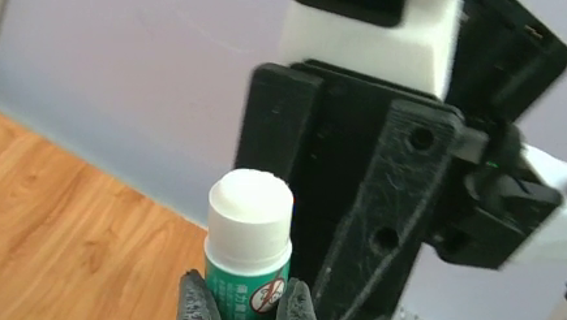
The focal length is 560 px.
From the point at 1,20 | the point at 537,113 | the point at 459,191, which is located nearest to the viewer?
the point at 459,191

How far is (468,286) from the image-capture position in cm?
90.7

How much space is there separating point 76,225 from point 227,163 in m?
0.25

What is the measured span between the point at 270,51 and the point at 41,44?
332 mm

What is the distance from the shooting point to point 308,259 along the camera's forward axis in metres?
0.18

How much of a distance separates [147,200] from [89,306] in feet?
0.73

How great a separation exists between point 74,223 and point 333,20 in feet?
1.96

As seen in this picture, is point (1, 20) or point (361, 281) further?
point (1, 20)

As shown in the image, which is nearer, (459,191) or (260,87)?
(260,87)

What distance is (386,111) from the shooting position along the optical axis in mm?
183

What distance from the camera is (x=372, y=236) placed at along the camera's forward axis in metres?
0.17

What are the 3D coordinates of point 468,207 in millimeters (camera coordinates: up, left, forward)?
(-24, -91, 282)

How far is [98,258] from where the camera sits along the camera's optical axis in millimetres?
679

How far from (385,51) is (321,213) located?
58 millimetres

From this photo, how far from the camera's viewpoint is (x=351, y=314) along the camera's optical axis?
17.0cm

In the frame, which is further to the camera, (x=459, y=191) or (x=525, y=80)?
(x=459, y=191)

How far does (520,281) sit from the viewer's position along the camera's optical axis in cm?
88.7

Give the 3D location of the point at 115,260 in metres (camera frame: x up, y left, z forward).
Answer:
(-0.127, 0.212, 0.692)

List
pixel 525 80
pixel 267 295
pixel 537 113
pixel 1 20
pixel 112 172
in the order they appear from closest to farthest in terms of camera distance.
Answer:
pixel 267 295
pixel 525 80
pixel 537 113
pixel 1 20
pixel 112 172

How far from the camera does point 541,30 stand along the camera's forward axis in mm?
237

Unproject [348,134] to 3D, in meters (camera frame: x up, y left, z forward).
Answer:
(0.008, -0.021, 0.186)

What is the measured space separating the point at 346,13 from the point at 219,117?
2.120 ft

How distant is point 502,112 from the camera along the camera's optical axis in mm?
260
